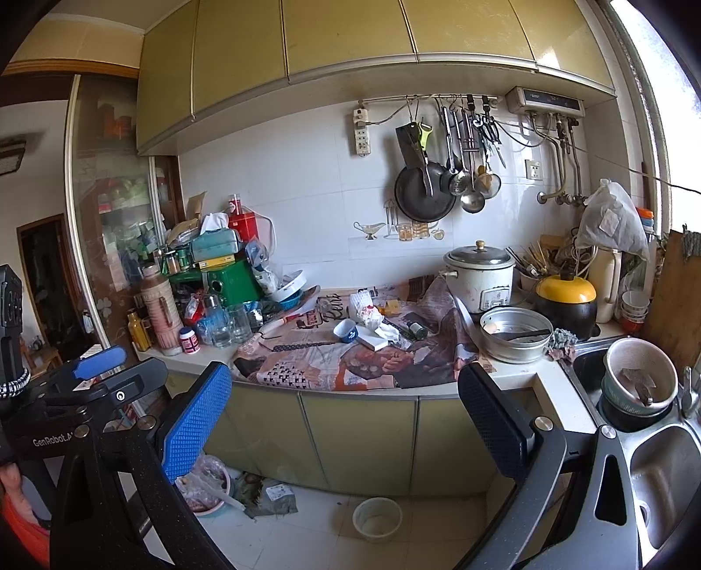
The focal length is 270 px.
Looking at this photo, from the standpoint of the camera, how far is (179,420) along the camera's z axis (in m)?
0.07

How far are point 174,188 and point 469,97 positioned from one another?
1.46 metres

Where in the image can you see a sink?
[657, 473]

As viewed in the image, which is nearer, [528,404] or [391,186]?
[528,404]

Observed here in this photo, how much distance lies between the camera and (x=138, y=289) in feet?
3.23

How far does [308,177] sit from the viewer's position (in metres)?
1.04

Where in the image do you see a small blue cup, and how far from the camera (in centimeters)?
(345,329), 83.2 centimeters

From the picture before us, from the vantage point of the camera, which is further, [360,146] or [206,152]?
[206,152]

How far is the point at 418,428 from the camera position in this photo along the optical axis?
26.76 inches

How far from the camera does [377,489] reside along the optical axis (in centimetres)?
85.9

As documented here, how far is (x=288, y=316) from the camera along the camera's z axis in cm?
98.3

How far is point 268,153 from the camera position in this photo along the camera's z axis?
1.03m

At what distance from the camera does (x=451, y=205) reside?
0.93m

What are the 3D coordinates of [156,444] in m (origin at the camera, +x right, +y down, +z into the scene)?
(-0.062, 0.051, 0.062)

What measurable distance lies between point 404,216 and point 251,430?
3.292 ft

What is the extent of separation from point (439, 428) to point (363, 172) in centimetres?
93.7

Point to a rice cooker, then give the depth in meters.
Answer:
(479, 274), 0.733 meters

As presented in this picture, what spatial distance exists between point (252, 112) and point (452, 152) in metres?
0.76

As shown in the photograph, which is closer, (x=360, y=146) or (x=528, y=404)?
(x=528, y=404)

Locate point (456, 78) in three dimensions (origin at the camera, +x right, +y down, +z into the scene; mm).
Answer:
(377, -698, 628)
